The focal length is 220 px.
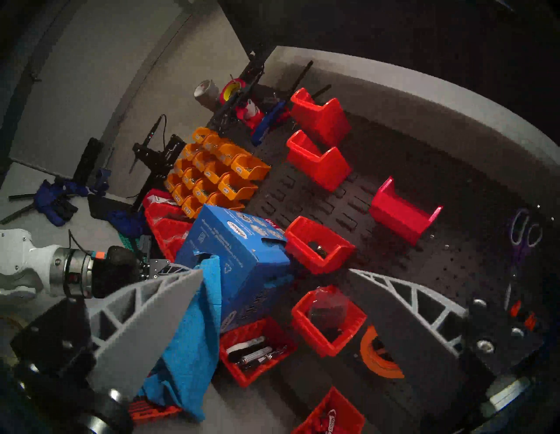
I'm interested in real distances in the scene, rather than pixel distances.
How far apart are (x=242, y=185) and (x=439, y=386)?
69.5 centimetres

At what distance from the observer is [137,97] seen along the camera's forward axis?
72.86 inches

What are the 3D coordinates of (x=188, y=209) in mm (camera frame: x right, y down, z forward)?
(-305, -21, 729)

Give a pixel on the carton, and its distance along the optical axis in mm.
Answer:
(236, 243), 362 mm

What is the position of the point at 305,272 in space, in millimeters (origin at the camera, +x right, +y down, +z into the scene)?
(76, 147, 540)

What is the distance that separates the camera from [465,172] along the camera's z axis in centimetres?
40.3

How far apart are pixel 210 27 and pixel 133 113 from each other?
110.2cm

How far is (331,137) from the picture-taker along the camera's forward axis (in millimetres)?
529

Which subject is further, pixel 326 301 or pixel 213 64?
pixel 213 64

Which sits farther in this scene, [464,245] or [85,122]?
[85,122]

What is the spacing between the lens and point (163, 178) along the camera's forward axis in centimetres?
76.7

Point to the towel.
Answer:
(193, 333)

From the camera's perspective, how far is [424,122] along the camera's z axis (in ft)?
1.865

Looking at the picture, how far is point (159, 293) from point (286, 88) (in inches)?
39.41

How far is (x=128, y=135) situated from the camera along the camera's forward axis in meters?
1.837

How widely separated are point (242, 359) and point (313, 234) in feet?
0.989

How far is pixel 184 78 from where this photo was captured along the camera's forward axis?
4.829 ft

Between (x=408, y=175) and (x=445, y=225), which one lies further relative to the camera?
(x=408, y=175)

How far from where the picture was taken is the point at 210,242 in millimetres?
397
